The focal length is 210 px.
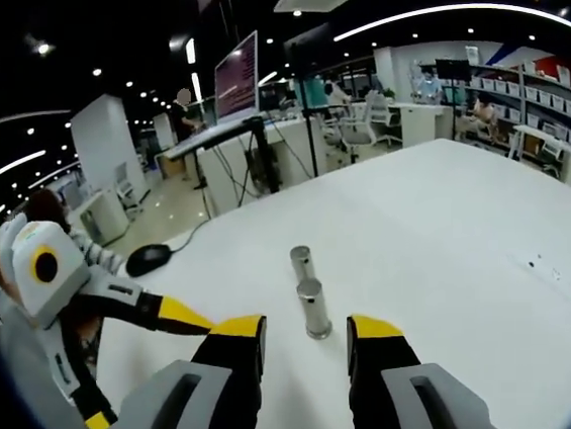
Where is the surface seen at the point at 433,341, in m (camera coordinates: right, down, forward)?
(0.131, 0.114, 0.133)

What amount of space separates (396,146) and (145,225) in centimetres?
429.8

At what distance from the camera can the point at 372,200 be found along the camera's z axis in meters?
0.373

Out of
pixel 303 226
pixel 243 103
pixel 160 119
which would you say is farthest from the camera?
pixel 160 119

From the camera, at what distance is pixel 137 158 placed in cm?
396.5

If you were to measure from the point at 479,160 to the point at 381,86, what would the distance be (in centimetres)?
588.7

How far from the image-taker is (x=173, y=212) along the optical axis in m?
2.740

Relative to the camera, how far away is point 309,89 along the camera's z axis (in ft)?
5.146

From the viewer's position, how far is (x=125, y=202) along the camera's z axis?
2.951 meters

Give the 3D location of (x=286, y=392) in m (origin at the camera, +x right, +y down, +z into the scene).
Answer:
(-0.002, 0.147, 0.133)

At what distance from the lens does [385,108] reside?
298.5cm

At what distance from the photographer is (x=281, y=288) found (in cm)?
24.3

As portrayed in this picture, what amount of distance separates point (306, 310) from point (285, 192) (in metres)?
0.352

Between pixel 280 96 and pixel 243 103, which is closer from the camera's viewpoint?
pixel 243 103

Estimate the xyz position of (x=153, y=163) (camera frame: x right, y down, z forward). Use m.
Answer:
(-3.413, -1.330, 4.638)

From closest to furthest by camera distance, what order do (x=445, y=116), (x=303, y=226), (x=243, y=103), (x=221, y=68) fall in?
(x=303, y=226) < (x=243, y=103) < (x=221, y=68) < (x=445, y=116)

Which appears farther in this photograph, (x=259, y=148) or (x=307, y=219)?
(x=259, y=148)

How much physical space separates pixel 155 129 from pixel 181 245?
5.603 m

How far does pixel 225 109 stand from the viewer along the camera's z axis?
656mm

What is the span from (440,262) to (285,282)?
0.196m

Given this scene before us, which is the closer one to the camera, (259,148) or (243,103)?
(243,103)

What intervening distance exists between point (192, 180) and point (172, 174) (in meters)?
1.528

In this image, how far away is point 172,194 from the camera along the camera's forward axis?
140.43 inches
